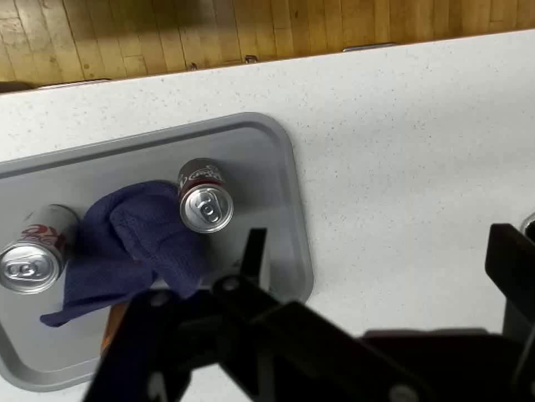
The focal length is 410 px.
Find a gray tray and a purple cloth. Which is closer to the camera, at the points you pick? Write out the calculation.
Gray tray: pixel (44, 358), depth ≈ 53.1 cm
Purple cloth: pixel (138, 244), depth ≈ 44.7 cm
Compare the depths: 44.7 < 53.1
Answer: purple cloth
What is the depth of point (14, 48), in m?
1.140
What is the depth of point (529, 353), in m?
0.078
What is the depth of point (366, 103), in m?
0.546
